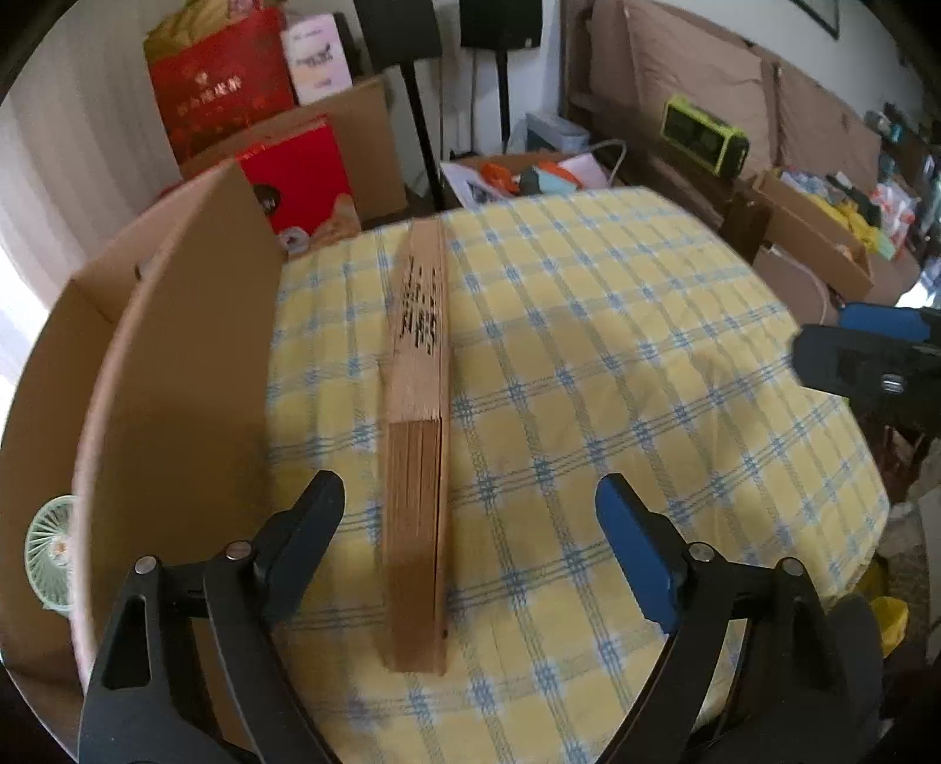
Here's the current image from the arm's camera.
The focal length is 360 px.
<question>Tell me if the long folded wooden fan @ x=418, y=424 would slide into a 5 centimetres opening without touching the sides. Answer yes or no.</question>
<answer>Yes</answer>
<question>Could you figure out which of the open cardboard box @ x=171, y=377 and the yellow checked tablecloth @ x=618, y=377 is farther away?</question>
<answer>The yellow checked tablecloth</answer>
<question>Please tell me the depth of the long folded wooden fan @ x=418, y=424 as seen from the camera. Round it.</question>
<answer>Roughly 18 centimetres</answer>
